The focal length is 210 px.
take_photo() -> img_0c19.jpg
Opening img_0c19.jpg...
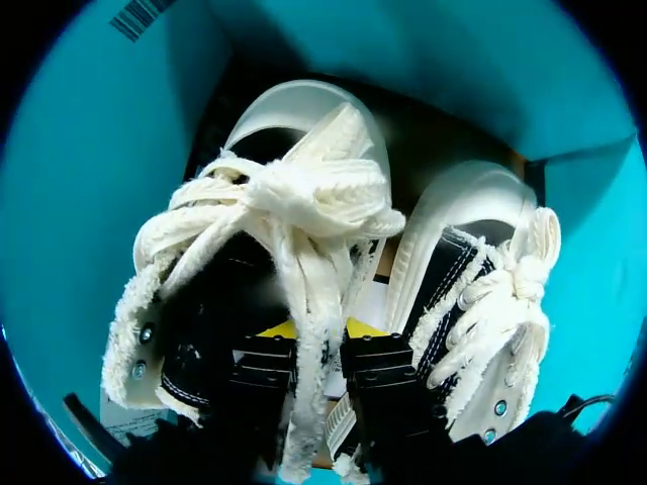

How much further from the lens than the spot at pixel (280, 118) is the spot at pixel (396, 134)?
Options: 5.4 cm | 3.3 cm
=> 5.4 cm
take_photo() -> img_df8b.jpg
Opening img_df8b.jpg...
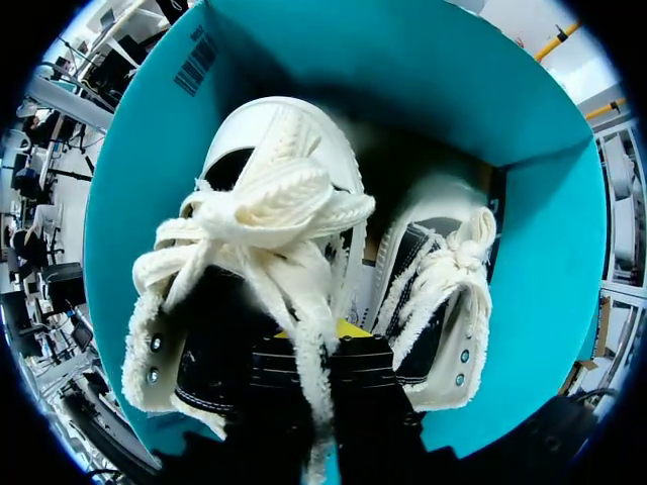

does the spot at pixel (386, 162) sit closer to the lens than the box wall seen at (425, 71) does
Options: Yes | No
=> No
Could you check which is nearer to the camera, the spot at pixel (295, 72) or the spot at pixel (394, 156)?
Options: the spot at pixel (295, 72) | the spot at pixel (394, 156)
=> the spot at pixel (295, 72)
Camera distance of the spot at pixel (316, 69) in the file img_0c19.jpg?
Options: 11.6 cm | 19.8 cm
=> 11.6 cm
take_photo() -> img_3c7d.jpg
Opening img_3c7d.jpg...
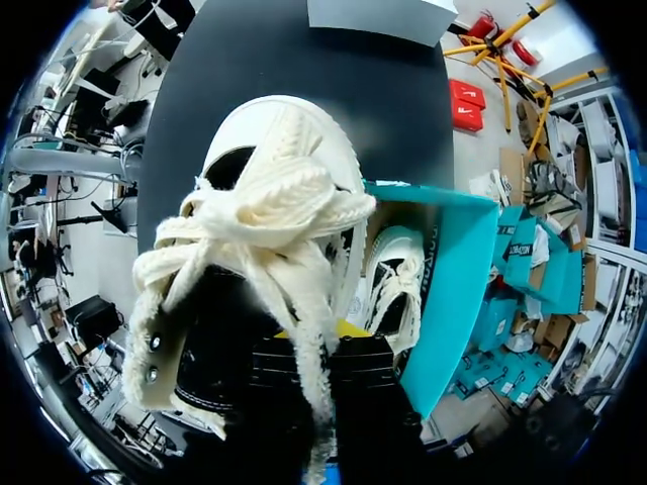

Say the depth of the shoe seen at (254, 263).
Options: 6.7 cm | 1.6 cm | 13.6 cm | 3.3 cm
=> 6.7 cm
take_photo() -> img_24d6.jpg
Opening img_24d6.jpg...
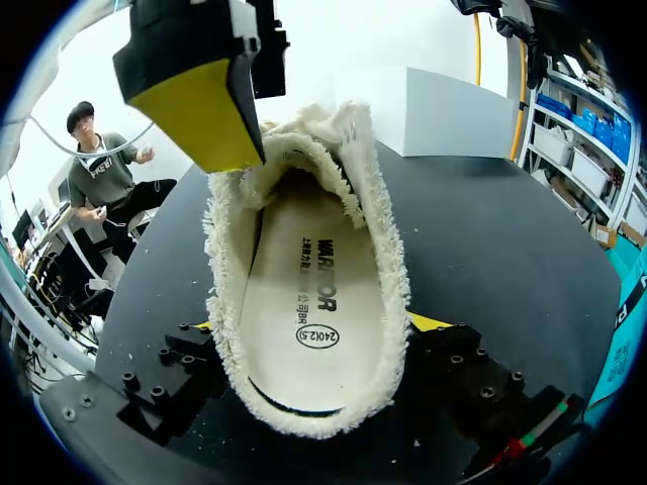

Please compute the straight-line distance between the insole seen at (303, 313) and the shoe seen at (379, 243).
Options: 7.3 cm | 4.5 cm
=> 4.5 cm
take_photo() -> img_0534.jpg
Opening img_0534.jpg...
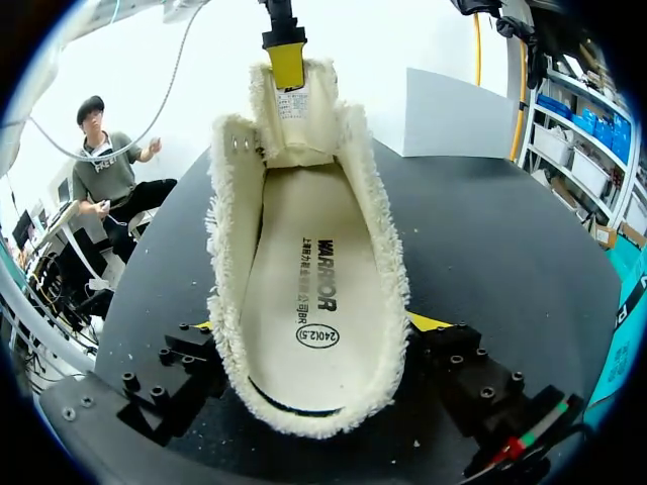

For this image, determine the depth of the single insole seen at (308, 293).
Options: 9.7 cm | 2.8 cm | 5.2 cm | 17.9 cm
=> 9.7 cm
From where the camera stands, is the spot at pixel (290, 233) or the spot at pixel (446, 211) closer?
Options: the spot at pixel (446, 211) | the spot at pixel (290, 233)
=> the spot at pixel (290, 233)
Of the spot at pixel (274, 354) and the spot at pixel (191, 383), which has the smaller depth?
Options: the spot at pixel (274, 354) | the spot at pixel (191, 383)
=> the spot at pixel (191, 383)
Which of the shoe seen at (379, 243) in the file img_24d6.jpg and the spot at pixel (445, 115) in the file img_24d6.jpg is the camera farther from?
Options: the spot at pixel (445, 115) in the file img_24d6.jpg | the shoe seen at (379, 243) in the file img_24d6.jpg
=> the spot at pixel (445, 115) in the file img_24d6.jpg
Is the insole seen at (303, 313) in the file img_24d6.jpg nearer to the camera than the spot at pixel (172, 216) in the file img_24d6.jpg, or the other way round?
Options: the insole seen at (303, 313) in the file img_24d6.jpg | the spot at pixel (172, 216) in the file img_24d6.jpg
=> the insole seen at (303, 313) in the file img_24d6.jpg
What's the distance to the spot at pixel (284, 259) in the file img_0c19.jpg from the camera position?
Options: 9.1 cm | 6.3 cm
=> 6.3 cm
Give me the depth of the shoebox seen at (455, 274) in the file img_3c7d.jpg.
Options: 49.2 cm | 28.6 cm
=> 28.6 cm
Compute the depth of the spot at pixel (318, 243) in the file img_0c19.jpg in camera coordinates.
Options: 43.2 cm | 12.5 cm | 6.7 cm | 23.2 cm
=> 6.7 cm
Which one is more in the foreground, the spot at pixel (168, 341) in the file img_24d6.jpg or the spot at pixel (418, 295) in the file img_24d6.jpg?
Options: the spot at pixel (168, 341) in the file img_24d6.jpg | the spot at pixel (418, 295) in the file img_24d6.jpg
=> the spot at pixel (168, 341) in the file img_24d6.jpg
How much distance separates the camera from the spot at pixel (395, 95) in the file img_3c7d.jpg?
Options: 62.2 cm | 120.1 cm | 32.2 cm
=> 32.2 cm
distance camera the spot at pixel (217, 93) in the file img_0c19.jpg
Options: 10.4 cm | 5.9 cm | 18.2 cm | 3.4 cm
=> 10.4 cm
